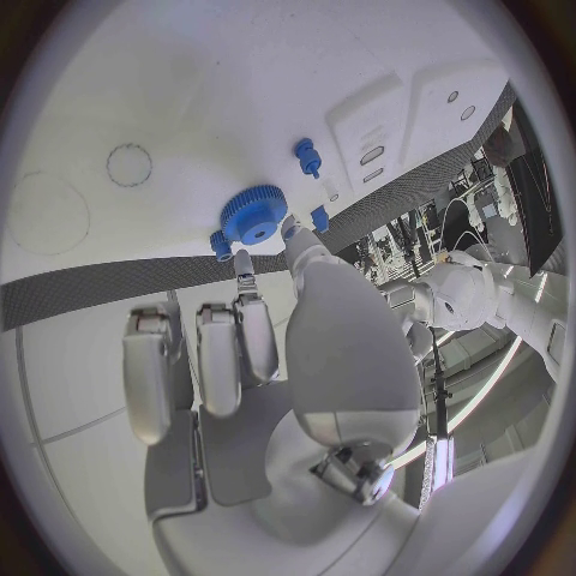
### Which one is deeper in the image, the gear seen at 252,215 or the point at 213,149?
the gear seen at 252,215

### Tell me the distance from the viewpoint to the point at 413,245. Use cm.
about 56.7 cm

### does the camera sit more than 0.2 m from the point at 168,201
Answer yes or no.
no

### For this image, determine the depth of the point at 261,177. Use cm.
about 11.1 cm

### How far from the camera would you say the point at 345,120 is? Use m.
about 0.079 m

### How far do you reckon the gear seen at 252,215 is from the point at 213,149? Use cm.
about 5.9 cm

